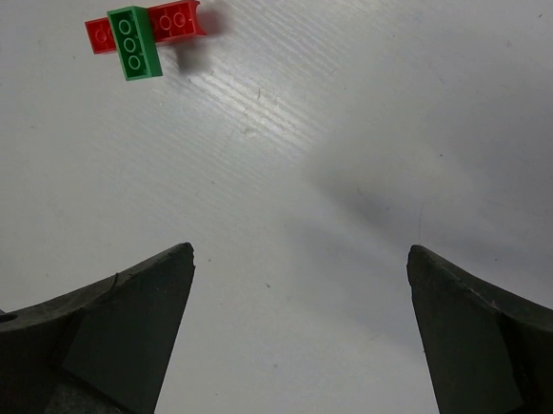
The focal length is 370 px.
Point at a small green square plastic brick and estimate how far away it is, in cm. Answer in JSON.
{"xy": [129, 23], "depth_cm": 17.4}
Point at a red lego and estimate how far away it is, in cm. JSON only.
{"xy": [174, 22], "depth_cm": 17.7}
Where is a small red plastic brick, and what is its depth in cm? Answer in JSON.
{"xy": [98, 28], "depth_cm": 19.0}
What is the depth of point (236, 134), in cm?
21.0
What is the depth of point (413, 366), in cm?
23.7
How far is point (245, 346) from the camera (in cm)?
27.0
